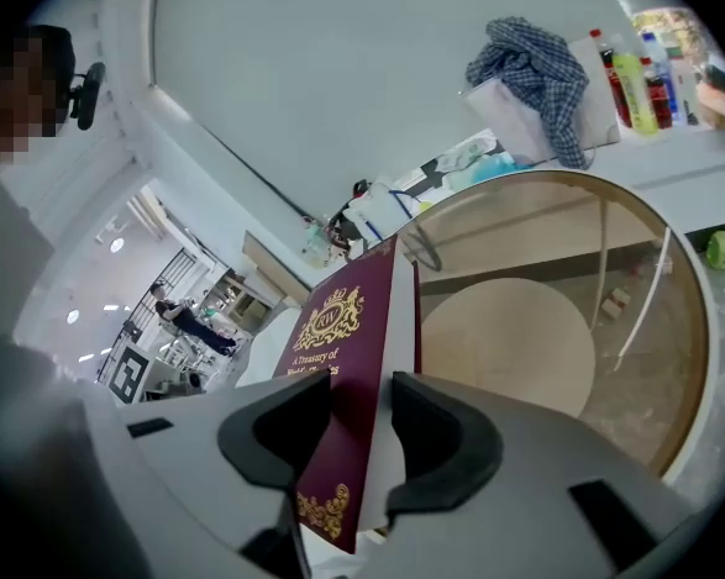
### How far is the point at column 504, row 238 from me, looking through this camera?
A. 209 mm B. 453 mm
B. 453 mm

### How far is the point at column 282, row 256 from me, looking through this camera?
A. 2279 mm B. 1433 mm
B. 1433 mm

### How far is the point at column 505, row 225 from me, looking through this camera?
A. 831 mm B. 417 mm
B. 417 mm

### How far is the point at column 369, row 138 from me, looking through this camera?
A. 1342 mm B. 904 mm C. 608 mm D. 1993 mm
C. 608 mm

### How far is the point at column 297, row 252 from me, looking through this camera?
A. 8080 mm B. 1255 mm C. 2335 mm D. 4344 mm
B. 1255 mm

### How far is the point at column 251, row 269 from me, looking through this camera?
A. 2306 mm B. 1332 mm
A. 2306 mm

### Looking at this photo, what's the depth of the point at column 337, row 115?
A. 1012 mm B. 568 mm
B. 568 mm

